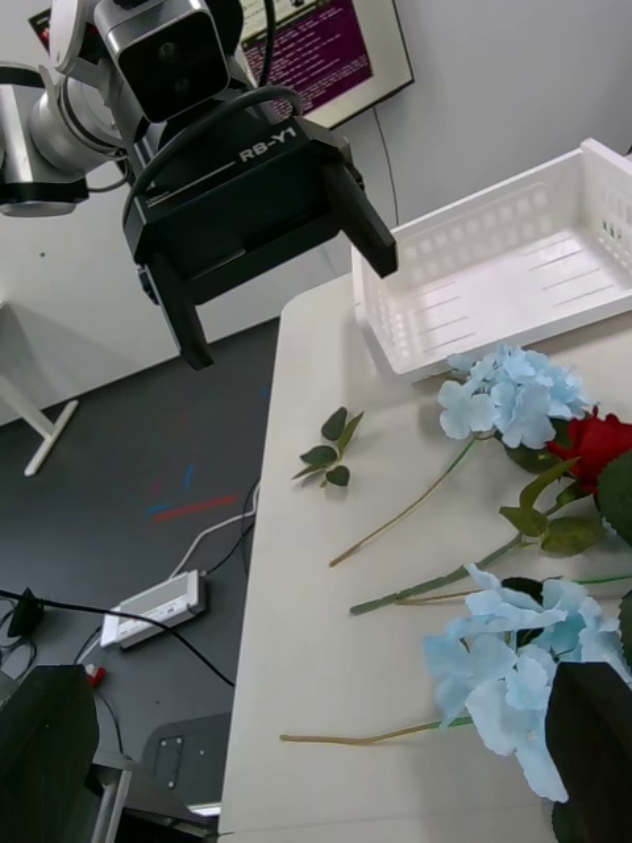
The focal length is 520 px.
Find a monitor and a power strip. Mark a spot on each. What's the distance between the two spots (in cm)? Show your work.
Monitor: at (335, 53), depth: about 177.9 cm
Power strip: at (157, 607), depth: about 157.5 cm
Difference in the image plane: about 193.2 cm
Depth difference = 177.9 - 157.5 = 20.4 cm
Straight-line distance = sqrt(difference in the image plane^2 + depth difference^2) = sqrt(193.2^2 + 20.4^2) = 194.3 cm
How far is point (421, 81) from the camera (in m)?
1.946
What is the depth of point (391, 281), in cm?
84.8
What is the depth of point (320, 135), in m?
0.254
